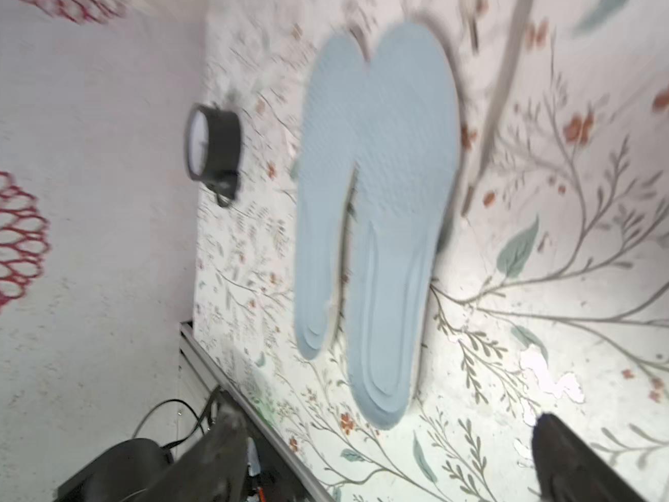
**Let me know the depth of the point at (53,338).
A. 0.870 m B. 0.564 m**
B. 0.564 m

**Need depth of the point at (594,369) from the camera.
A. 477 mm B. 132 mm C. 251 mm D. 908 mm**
B. 132 mm

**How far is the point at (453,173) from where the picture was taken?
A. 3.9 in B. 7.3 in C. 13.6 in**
B. 7.3 in

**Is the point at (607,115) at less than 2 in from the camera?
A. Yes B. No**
B. No

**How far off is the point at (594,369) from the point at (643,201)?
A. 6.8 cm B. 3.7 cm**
A. 6.8 cm

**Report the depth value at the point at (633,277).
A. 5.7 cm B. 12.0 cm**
B. 12.0 cm

